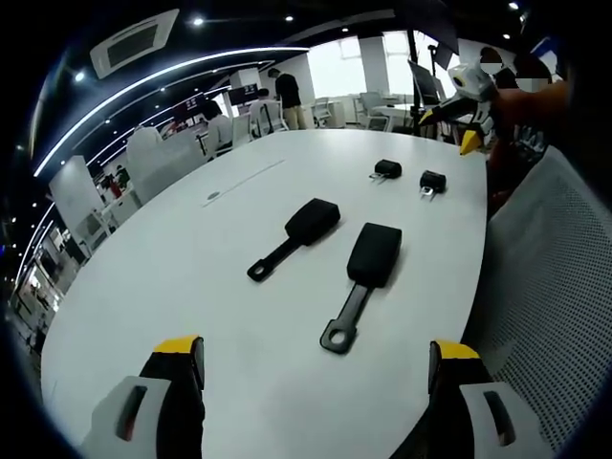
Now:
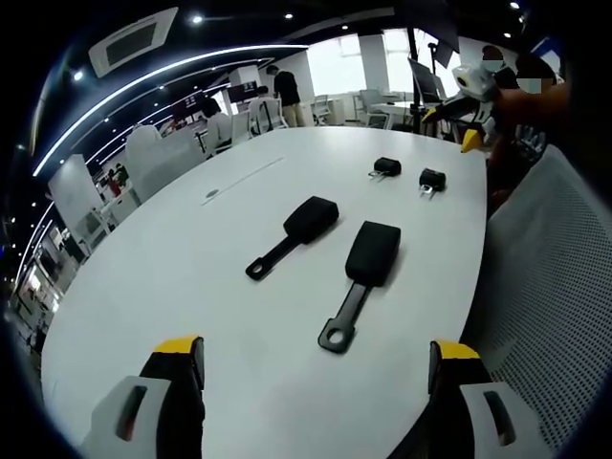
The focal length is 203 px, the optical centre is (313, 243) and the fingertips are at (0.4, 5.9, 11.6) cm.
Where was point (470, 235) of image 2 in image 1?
[471, 237]
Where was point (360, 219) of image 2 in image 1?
[362, 221]
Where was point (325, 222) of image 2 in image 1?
[326, 224]
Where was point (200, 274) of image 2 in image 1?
[200, 278]
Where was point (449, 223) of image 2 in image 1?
[447, 227]
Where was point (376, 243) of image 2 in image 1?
[377, 244]
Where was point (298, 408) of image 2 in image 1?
[295, 409]
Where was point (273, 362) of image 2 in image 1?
[271, 364]
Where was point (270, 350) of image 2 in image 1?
[268, 352]
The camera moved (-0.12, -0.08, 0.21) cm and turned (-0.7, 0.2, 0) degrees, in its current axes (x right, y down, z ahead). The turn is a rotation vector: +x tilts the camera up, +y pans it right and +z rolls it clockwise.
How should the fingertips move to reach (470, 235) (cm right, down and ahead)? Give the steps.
Same point in image 1: (471, 237)
Lens distortion: too large to triangulate
Depth by eye ≈ 23.1 cm
Right of the camera ≈ 22.9 cm
Down from the camera ≈ -1.1 cm
From the fingertips = (right, down, depth) - fingertips = (22.9, -1.1, 23.1) - (0.4, 5.9, 11.6) = (22.5, -7.0, 11.5) cm
Between the fingers? no
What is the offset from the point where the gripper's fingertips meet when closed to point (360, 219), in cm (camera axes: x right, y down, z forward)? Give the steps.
Same point in image 1: (362, 221)
Lens distortion: small
Corrected for the turn = (362, 221) rotated by (0.7, -0.2, 0) degrees = (361, 219)
Disparity in x = 361 - 360 = 1 px, too small to triangulate
Depth by eye ≈ 29.6 cm
Right of the camera = (x - centre x) * depth / focal length = (360 - 313) * 29.6 / 203 = 6.9 cm
Down from the camera = (y - centre y) * depth / focal length = (219 - 243) * 29.6 / 203 = -3.5 cm
From the fingertips = (right, down, depth) - fingertips = (6.9, -3.5, 29.6) - (0.4, 5.9, 11.6) = (6.5, -9.4, 18.0) cm
Between the fingers? no
